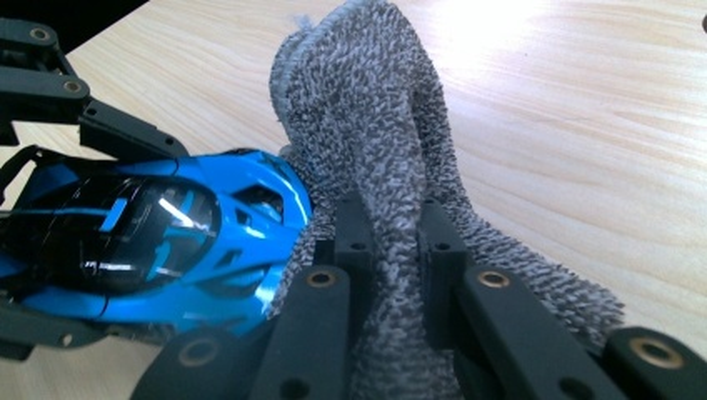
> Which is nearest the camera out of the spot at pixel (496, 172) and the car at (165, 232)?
the car at (165, 232)
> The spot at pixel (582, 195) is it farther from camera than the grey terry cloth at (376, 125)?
yep
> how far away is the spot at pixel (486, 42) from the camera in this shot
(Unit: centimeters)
about 23.6cm
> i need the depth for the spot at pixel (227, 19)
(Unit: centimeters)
about 35.2cm
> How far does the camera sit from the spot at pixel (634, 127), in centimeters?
about 17.3cm
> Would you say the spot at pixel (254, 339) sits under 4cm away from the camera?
nope
